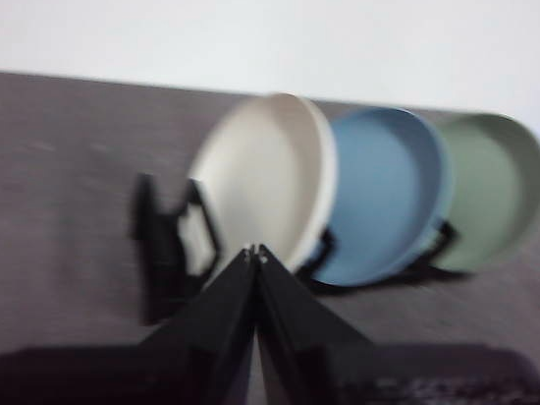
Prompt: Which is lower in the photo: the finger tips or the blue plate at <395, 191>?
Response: the finger tips

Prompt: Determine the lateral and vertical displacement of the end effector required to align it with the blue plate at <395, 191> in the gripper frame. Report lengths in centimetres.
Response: 14.6 cm to the right and 11.3 cm down

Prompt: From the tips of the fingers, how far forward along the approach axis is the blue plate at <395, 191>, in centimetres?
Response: 31.5 cm

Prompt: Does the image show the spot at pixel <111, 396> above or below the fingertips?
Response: below

